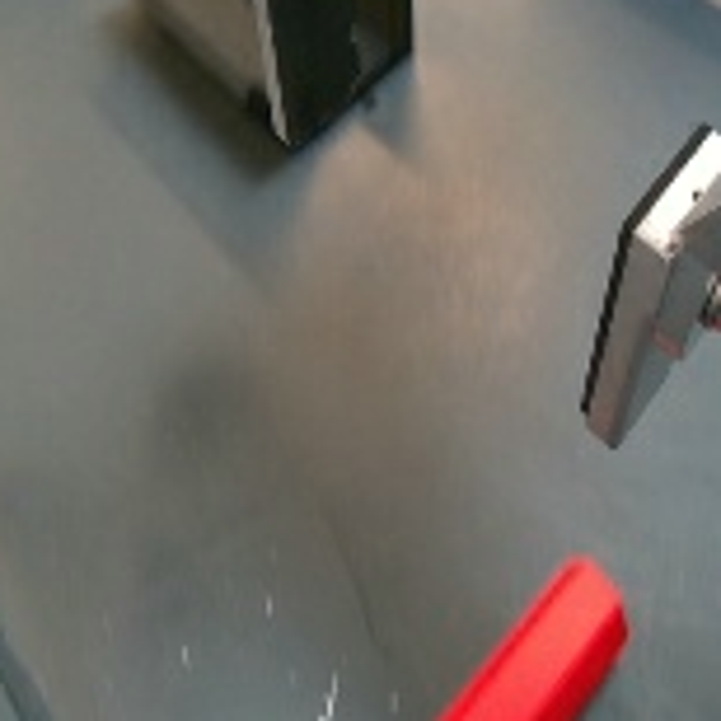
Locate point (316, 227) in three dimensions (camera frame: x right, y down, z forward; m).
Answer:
(-0.017, -0.038, 0.284)

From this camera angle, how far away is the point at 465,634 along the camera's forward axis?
20.8 cm

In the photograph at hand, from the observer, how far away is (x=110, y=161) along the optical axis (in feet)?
1.02

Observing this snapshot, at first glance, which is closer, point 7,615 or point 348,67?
point 348,67

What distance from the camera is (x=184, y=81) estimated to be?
12.95 inches

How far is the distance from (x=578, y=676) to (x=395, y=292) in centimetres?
12.3

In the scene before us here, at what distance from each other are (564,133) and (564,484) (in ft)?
0.40

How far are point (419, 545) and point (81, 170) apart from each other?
0.19 metres

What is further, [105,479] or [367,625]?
[105,479]

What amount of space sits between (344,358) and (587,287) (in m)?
0.09

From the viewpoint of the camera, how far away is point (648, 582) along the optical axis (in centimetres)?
20.9

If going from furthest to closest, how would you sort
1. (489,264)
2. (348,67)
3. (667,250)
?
(489,264), (348,67), (667,250)

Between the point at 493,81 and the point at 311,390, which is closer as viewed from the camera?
the point at 311,390

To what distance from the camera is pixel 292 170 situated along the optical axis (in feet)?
0.98

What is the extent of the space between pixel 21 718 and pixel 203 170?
0.17 meters

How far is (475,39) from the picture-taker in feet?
1.07

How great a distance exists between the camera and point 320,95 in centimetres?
17.7

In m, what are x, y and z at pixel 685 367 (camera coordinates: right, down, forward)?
(0.111, 0.002, 0.241)

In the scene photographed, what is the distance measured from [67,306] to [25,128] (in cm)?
8.4

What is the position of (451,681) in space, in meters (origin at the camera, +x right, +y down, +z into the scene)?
(0.026, 0.068, 0.203)

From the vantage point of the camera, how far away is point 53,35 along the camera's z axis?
1.155ft

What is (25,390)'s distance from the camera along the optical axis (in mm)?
262

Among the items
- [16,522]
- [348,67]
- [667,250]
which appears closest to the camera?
[667,250]
